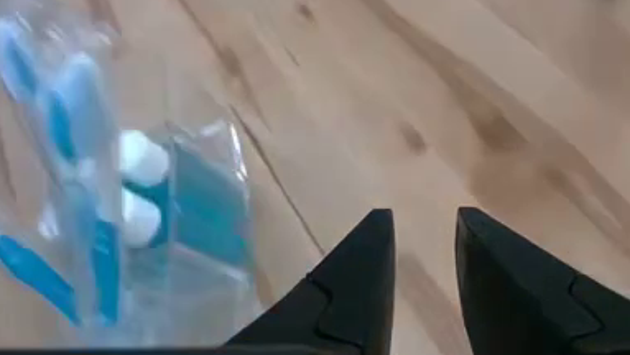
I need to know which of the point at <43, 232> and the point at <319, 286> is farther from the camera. point at <43, 232>
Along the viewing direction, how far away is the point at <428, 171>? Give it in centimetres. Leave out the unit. 30.3
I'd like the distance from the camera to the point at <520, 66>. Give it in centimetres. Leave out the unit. 30.5
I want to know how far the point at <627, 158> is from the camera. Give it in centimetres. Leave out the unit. 25.8
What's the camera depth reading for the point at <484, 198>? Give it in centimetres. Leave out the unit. 28.3
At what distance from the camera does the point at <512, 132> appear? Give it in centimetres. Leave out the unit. 29.1
